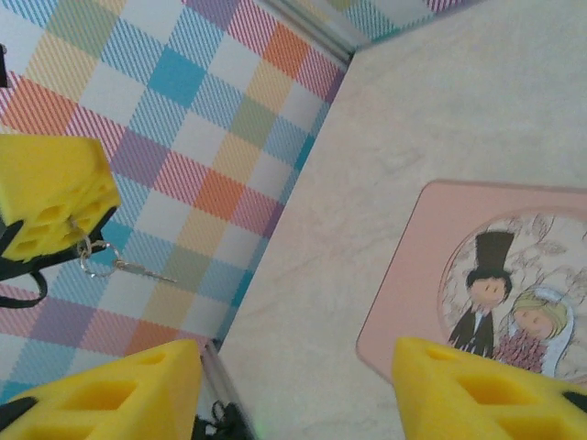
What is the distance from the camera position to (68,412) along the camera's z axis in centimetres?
6.0

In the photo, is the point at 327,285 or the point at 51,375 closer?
the point at 327,285

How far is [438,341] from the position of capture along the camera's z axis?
263 mm

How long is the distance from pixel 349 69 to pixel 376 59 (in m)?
0.088

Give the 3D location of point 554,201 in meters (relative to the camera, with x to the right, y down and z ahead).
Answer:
(0.173, -0.013, 0.233)

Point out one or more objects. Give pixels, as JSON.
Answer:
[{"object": "thin metal key", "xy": [145, 269]}]

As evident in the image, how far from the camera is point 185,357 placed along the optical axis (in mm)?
84

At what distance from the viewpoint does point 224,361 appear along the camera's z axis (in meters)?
0.715

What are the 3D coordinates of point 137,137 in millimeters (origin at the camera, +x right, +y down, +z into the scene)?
(-291, -159, 686)

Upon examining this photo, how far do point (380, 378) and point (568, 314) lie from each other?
0.765ft

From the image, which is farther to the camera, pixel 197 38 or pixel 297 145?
pixel 297 145

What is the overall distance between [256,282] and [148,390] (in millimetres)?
673

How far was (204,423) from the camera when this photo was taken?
0.510 meters

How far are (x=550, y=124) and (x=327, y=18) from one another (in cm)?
55.6

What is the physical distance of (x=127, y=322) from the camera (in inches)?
28.94

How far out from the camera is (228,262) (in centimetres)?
80.7

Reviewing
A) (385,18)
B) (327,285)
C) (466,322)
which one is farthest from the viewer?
(385,18)

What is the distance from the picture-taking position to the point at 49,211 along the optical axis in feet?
0.463
